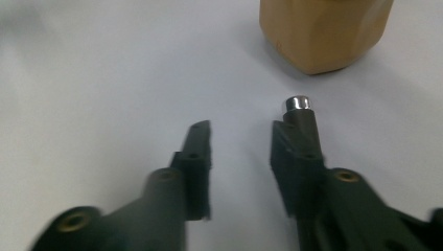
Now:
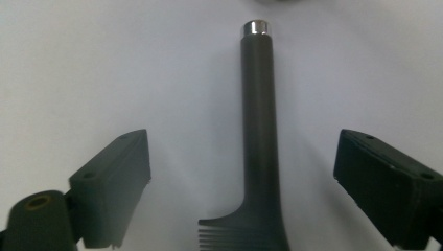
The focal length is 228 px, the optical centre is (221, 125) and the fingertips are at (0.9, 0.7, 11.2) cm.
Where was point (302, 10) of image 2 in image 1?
[337, 87]
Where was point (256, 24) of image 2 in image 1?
[299, 100]
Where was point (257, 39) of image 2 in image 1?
[301, 113]
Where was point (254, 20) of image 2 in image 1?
[296, 96]
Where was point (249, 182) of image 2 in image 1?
out of view
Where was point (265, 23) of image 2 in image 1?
[307, 99]
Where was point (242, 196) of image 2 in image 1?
out of view
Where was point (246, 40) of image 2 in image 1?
[289, 114]
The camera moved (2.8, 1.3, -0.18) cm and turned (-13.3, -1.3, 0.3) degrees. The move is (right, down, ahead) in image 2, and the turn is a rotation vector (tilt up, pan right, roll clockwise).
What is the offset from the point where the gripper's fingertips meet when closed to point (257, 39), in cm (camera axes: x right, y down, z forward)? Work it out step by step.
Same point in image 1: (301, 113)
Lens distortion: small
Corrected for the turn = (301, 113) rotated by (13.3, 1.3, -0.3) degrees = (310, 57)
Parallax in x = 310 − 257 = 53 px
Pixels from centre = 310 − 221 = 89 px
Depth = (focal length × move right − pixels from centre × move ahead) / parallax = (228 × 2.8 − 89 × (-0.18)) / 53 = (638.4 − (-16.02)) / 53 = 654.42 / 53 = 12.3 cm
Right of the camera = (x − centre x) × depth / focal length = (257 − 221) × 12.3 / 228 = 1.9 cm
Down from the camera = (y − centre y) × depth / focal length = (39 − 125) × 12.3 / 228 = -4.6 cm
Offset = (right, down, depth) − fingertips = (1.9, -4.6, 12.3) − (0.9, 0.7, 11.2) = (1.0, -5.3, 1.1) cm
Would the fingertips close on that exact spot? no
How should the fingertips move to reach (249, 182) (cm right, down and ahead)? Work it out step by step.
Same point in image 1: out of view, so can't triangulate
Depth ≈ 10.0 cm
Right of the camera = (x − centre x) × depth / focal length = (249 − 221) × 10.0 / 228 = 1.2 cm
Down from the camera = (y − centre y) × depth / focal length = (182 − 125) × 10.0 / 228 = 2.5 cm
Offset = (right, down, depth) − fingertips = (1.2, 2.5, 10.0) − (0.9, 0.7, 11.2) = (0.3, 1.8, -1.2) cm
Would the fingertips close on that exact spot? maybe
